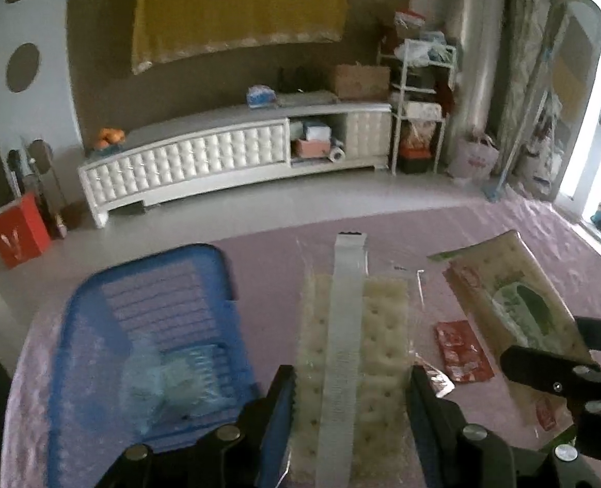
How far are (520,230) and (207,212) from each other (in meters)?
1.302

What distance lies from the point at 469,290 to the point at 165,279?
0.273 metres

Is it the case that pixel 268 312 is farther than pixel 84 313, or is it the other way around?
pixel 268 312

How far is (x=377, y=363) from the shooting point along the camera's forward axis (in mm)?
97

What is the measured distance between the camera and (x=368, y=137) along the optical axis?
5.330 feet

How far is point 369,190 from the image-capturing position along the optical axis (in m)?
1.556

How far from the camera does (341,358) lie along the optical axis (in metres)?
0.099

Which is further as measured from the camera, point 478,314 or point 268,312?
point 268,312

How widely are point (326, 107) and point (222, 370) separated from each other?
1.421m

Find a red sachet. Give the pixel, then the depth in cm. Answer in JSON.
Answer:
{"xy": [463, 352], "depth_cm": 30.6}

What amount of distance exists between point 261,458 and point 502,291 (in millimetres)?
141

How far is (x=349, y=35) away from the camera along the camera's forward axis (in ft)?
5.016

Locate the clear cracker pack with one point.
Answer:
(352, 357)

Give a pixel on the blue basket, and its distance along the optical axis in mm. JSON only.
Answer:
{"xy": [86, 335], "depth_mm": 251}

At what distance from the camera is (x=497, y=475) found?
0.144 ft

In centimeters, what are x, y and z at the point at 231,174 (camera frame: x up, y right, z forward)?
(35.5, -35.3, 154.7)

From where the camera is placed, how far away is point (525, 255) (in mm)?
146

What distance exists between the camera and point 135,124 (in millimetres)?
1546

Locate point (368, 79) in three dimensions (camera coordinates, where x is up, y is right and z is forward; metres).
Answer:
(0.876, 0.320, 1.481)

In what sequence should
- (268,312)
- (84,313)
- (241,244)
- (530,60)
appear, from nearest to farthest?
(84,313), (268,312), (241,244), (530,60)
